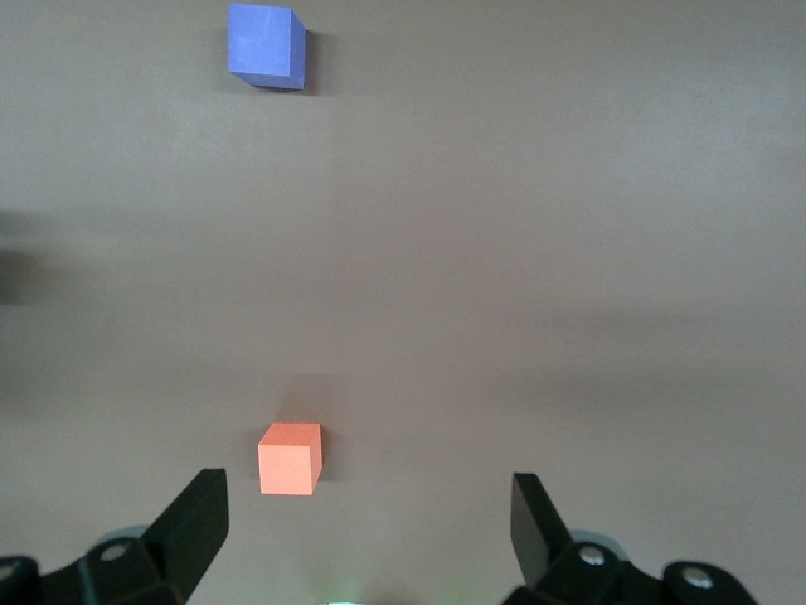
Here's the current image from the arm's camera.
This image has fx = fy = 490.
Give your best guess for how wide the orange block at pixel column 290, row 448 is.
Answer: 7.4 centimeters
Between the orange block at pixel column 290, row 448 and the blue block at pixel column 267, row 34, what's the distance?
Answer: 42.9 centimeters
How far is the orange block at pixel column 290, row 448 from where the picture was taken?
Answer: 55.5 centimeters
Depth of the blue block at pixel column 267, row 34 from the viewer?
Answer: 45.6 centimeters
